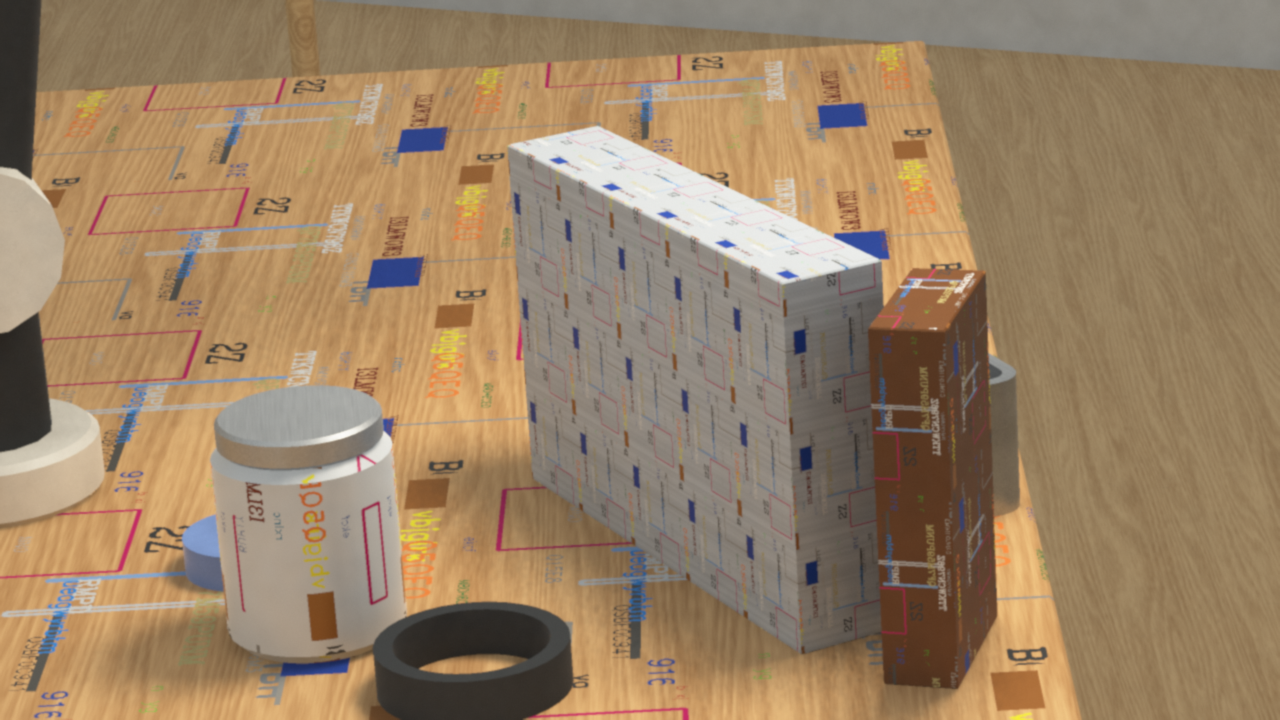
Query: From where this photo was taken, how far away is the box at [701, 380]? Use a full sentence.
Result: Judging by eye, the box at [701, 380] is 6.4 ft from the camera.
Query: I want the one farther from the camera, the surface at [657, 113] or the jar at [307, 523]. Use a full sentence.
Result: Out of the surface at [657, 113] and the jar at [307, 523], the one further from the camera is the surface at [657, 113].
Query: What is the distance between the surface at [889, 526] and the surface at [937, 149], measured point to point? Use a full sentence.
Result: distance from the surface at [889, 526] to the surface at [937, 149] is roughly 2.9 ft
